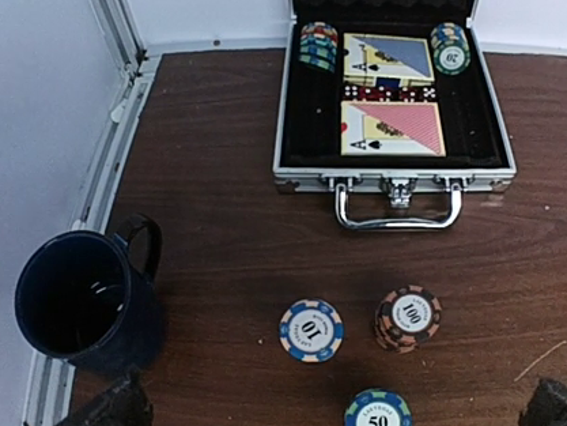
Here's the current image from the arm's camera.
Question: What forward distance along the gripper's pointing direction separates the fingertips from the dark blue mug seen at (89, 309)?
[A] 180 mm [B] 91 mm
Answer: [A]

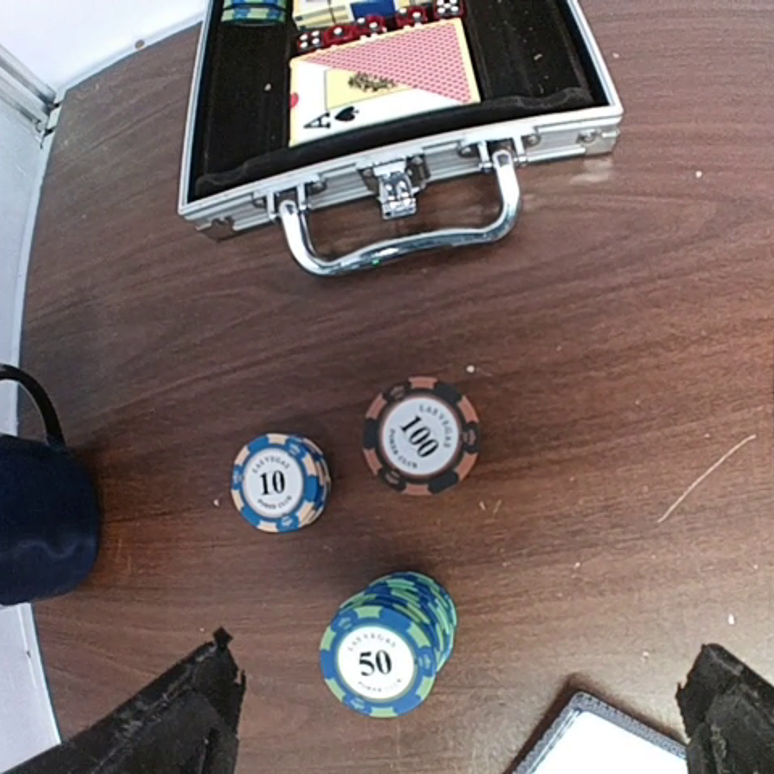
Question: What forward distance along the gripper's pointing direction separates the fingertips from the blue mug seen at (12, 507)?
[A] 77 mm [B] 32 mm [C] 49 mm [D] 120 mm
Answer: [A]

